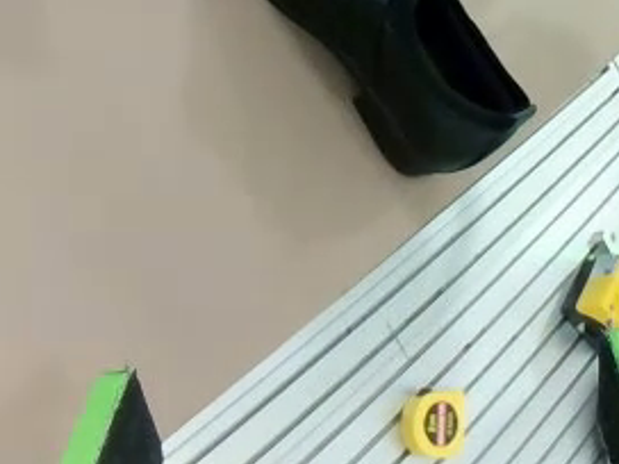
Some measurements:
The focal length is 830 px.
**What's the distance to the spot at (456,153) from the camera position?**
509 millimetres

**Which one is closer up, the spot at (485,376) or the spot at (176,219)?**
The spot at (176,219)

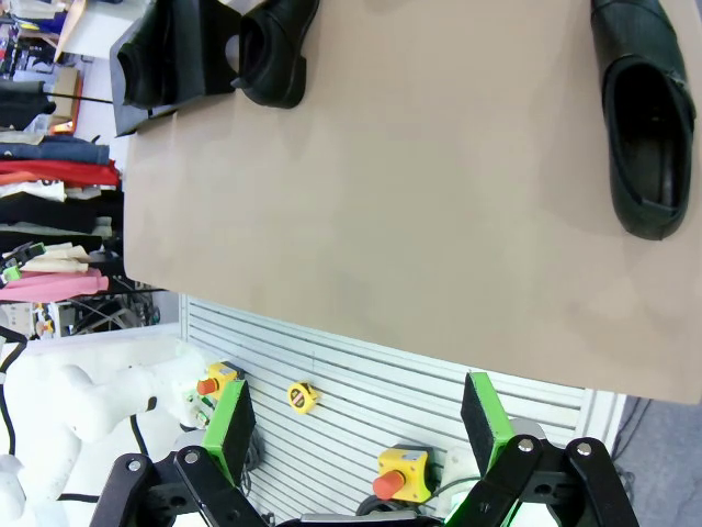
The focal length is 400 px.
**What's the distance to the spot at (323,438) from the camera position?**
741 millimetres

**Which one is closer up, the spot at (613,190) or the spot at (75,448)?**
The spot at (613,190)

